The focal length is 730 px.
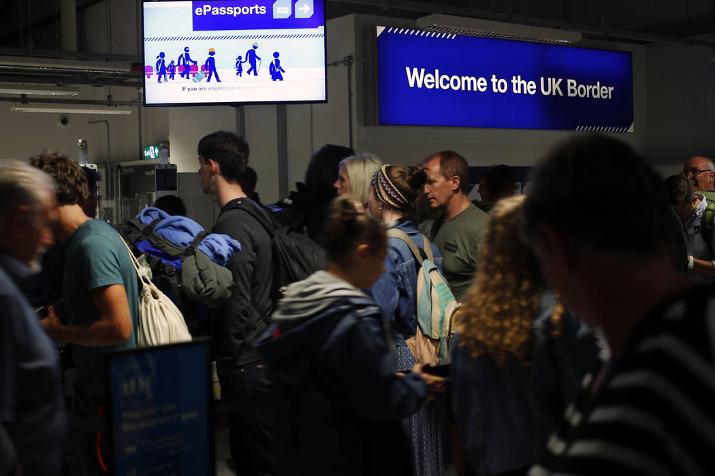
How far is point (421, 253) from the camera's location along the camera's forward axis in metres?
3.12

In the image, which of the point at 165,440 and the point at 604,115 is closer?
the point at 165,440

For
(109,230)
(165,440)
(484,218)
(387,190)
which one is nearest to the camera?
(165,440)

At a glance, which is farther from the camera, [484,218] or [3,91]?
[3,91]

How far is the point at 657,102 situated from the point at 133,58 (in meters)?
9.04

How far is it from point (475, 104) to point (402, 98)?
1.06 metres

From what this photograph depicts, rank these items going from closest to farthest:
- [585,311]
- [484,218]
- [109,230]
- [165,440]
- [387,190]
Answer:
[585,311]
[165,440]
[109,230]
[387,190]
[484,218]

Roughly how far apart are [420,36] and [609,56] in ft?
11.4

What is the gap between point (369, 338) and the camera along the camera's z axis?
6.08 ft

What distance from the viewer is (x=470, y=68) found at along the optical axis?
8.96 metres

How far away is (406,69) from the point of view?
8.55 metres

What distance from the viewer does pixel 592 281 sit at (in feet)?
2.75

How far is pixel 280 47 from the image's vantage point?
5.96 m

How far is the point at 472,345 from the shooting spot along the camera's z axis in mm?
1867

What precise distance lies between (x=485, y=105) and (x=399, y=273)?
6.59 meters

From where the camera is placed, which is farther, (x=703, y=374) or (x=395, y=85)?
(x=395, y=85)

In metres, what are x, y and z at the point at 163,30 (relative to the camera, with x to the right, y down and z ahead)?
(-1.56, -1.67, 5.90)

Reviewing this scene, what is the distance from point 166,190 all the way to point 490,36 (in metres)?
4.35

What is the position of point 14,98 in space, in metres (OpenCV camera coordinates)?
(-8.53, -3.46, 18.25)

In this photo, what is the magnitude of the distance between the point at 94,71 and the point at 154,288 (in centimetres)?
955

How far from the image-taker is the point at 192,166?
9.57m

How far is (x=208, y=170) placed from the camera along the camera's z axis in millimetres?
3295

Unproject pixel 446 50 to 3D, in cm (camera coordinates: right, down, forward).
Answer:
(107, -225, 880)
